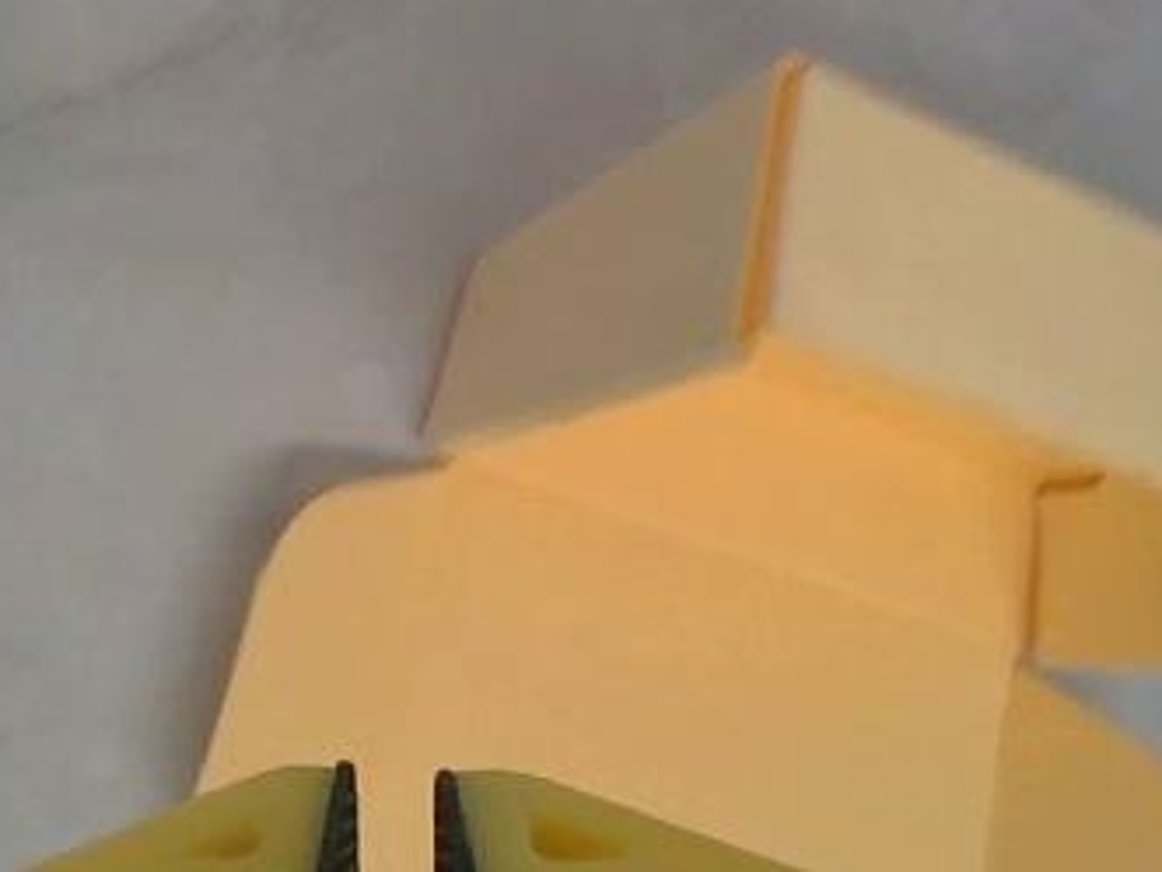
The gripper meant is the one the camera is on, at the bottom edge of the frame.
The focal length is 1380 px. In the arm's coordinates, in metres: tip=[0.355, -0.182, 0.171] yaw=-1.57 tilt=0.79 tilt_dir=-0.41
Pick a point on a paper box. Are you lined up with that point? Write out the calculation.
Paper box: at (687, 597)
Where the gripper would land if lowered vertically: (52, 743)
Offset right in the image ≈ 0.124 m
Offset up in the image ≈ 0.026 m
Image right, in the arm's axes = (cos(yaw), sin(yaw)) = (cos(-1.57), sin(-1.57)) = (0.001, -1.000)
Image up, in the arm's axes = (-sin(yaw), cos(yaw)) = (1.000, 0.001)
Move = offset right × image right + offset up × image up = 0.124 × (0.001, -1.000) + 0.026 × (1.000, 0.001) = (0.026, -0.124) m
New position = tip + move = (0.355, -0.182) + (0.026, -0.124) = (0.381, -0.306) m
Length of the move = √(0.026² + (-0.124)²) = 0.127 m
Lined up (within 0.02 m)? 0.127 ≥ 0.02, so no
